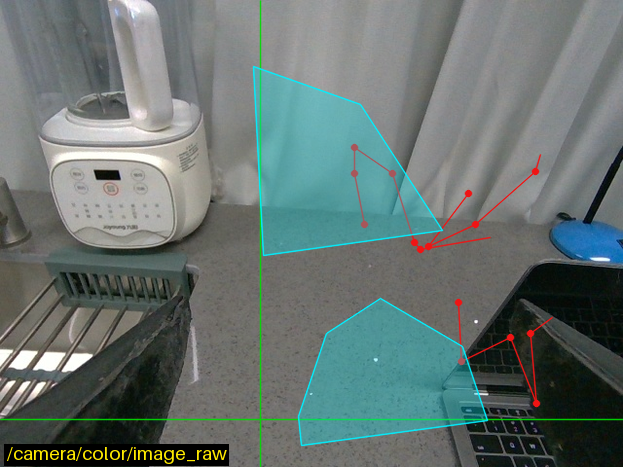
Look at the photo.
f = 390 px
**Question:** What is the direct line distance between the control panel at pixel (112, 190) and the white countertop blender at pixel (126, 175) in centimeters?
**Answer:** 3.0 cm

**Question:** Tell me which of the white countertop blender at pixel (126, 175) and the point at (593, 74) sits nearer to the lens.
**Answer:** The white countertop blender at pixel (126, 175)

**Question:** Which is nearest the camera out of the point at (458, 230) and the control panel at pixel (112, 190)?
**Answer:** The control panel at pixel (112, 190)

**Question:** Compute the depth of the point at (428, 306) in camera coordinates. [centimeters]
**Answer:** 51.4 cm

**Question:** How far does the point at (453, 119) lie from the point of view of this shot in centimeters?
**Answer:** 61.4 cm

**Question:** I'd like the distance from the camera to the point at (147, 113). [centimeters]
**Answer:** 47.9 cm

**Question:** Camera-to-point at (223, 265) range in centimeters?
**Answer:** 55.5 cm

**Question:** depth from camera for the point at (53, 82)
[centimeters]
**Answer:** 49.0 cm

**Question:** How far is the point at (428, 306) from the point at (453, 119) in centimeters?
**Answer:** 30.3 cm

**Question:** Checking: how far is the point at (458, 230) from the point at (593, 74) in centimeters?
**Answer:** 29.9 cm

